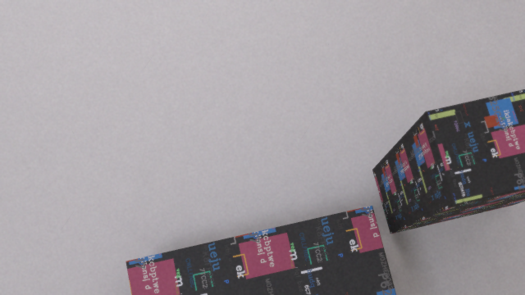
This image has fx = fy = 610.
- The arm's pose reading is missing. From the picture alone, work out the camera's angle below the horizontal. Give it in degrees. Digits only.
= 77
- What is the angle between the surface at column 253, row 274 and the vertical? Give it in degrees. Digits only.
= 90
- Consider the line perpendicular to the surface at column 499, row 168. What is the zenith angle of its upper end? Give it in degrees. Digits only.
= 0
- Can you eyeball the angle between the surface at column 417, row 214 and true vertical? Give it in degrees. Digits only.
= 0
